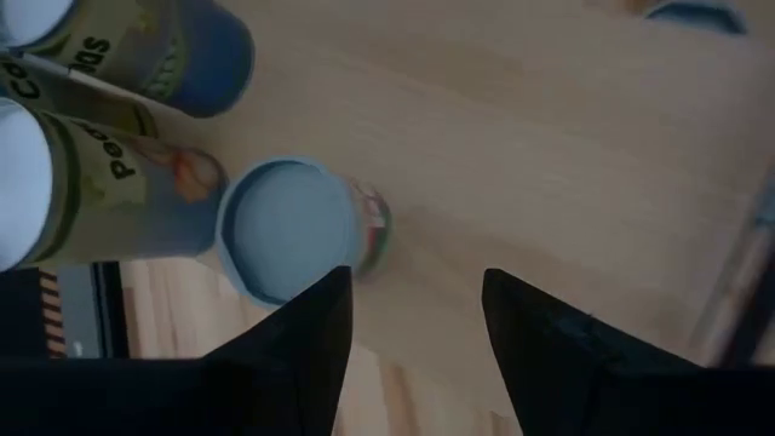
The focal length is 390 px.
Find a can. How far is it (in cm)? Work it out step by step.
Position in the image: (165, 47)
Endpoints: (45, 58), (253, 58)
Size in pixels = 253 - 45 = 208 px
Actual size ≈ 9.9 cm
Depth = focal length · actual size / size in pixels = 390 · 9.9 / 208 = 18.6 cm
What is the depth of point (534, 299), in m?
0.084
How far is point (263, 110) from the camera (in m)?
0.230
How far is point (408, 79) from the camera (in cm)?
20.6
